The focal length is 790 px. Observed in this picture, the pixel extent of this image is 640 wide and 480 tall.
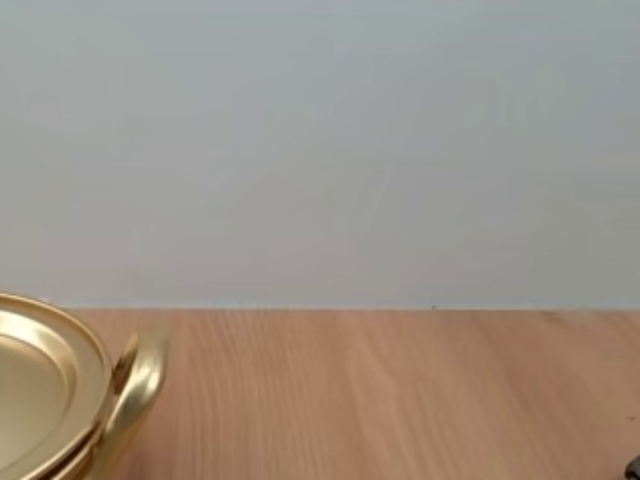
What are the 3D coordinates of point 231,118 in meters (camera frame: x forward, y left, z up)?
(0.456, 0.051, 0.068)

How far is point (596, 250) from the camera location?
1.688 feet

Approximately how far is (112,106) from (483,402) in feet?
0.850

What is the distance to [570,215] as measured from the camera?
50.2 cm

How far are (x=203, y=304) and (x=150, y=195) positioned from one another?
0.080m

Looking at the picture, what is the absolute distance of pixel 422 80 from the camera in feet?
1.504

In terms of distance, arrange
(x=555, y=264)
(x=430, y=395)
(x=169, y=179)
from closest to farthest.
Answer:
(x=430, y=395) < (x=169, y=179) < (x=555, y=264)

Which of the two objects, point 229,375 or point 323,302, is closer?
point 229,375

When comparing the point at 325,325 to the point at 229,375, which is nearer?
the point at 229,375

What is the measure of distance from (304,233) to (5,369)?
237mm

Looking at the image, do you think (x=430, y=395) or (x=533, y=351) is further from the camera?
(x=533, y=351)

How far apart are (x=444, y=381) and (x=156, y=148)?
20.9 centimetres

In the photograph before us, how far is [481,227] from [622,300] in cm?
11.2

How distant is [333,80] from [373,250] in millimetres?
109

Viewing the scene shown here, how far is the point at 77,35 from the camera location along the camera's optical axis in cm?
42.8

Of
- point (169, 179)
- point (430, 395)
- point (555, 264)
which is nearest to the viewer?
point (430, 395)

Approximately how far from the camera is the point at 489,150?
0.480 meters

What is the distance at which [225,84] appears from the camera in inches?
17.61

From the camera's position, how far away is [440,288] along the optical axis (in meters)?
0.515

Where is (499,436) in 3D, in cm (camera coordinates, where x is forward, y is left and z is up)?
(39.0, -8.7, -9.6)

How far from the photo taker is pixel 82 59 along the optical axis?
43.4cm

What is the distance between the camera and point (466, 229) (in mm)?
499

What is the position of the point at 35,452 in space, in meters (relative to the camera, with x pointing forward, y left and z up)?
(0.233, 0.089, -0.066)
